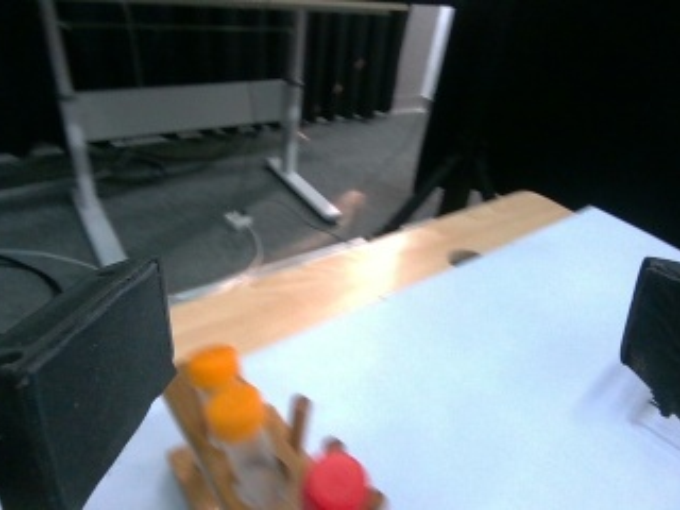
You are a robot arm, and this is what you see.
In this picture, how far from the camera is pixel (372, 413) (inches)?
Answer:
12.5 in
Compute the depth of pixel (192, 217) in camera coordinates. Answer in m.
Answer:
1.617 m
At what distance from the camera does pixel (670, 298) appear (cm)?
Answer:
7.4 cm
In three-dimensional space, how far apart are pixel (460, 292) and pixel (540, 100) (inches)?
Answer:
43.2 in
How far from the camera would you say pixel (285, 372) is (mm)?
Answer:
338 mm
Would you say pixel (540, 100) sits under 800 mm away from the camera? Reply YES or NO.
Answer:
NO
